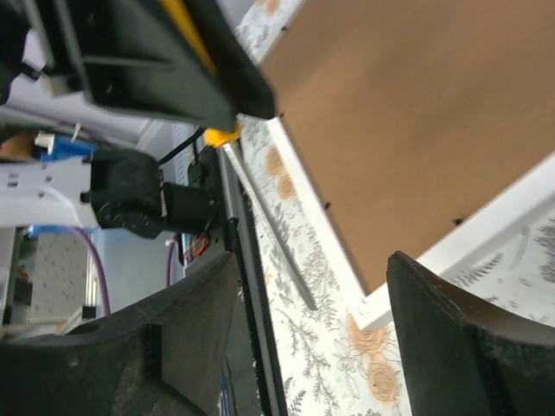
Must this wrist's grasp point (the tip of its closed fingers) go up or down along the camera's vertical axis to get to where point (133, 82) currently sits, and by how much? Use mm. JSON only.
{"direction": "up", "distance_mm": 79}

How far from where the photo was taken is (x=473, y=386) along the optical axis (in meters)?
0.066

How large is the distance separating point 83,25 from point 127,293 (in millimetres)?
610

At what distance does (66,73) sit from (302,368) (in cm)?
29.1

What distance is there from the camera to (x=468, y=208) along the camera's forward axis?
229 mm

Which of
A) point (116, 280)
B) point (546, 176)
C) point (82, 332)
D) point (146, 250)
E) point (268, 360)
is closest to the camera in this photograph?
point (82, 332)

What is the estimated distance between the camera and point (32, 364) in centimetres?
4.9

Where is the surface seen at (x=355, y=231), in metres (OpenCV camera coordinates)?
(0.063, 0.019, 0.298)

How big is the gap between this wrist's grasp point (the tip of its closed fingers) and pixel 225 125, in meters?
0.065

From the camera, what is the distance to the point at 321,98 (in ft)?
1.174

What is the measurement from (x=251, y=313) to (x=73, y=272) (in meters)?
2.032

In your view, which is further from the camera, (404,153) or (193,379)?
(404,153)

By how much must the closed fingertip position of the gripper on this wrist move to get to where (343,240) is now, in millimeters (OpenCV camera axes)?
(41, 7, 157)

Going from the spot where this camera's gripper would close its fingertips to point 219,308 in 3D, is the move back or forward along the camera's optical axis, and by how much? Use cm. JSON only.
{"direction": "back", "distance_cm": 2.5}

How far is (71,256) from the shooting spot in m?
2.167

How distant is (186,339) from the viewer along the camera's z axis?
0.305ft

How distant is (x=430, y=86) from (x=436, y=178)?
0.232 feet

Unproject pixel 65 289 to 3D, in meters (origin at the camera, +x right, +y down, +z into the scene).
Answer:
(-1.107, 0.427, 2.070)

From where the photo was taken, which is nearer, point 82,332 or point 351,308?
point 82,332

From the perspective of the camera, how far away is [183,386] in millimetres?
92

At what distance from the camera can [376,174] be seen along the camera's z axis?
0.956 ft

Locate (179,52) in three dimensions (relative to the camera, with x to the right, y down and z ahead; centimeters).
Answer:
(-3.9, -6.2, 15.5)

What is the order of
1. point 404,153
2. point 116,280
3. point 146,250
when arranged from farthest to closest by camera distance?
point 116,280 > point 146,250 > point 404,153

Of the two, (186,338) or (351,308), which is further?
(351,308)

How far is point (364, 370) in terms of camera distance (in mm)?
292

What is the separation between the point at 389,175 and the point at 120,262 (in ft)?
2.078

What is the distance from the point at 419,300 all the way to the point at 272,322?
0.302 m
